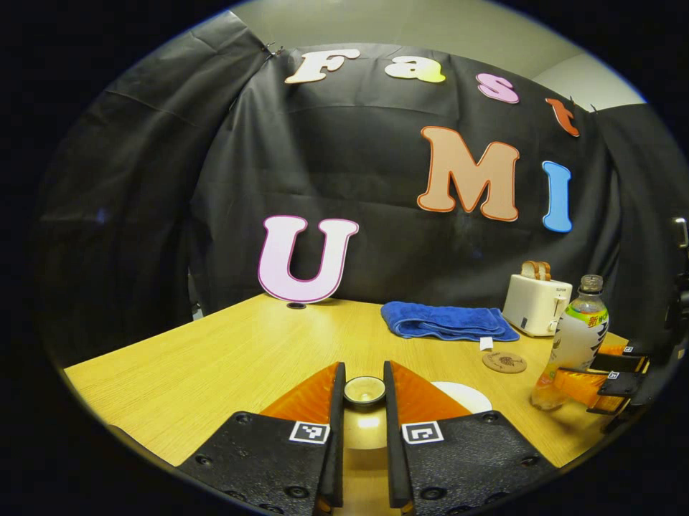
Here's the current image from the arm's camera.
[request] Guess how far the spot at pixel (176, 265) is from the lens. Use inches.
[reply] 26.2
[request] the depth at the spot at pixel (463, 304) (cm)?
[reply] 66.5
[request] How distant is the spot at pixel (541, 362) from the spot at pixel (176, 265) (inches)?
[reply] 42.1
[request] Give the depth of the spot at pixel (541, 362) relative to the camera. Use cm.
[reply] 27.3
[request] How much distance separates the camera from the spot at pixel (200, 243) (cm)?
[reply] 70.5
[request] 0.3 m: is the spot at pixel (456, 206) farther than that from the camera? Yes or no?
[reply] yes
